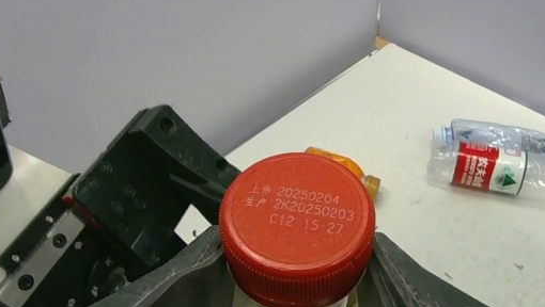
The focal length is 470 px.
farther from camera: the red cap at <297, 220> than the spot at <266, 142>? Return JSON.
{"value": false}
Next, the distance between the red cap at <297, 220> and the spot at <1, 244>. In centimeters, please. Return JSON.
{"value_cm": 13.3}
Which one's nearer, the spot at <97, 270> or the spot at <33, 25>? Return JSON.
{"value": "spot at <97, 270>"}
distance from camera to the spot at <287, 148> in centimeters? Return JSON.
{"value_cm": 77.1}
the spot at <243, 11> or the spot at <1, 244> nearer to camera
Return JSON.
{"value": "spot at <1, 244>"}
How far is the spot at <181, 271> from where the picture was taken in centimeters? Return JSON.
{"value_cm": 10.2}
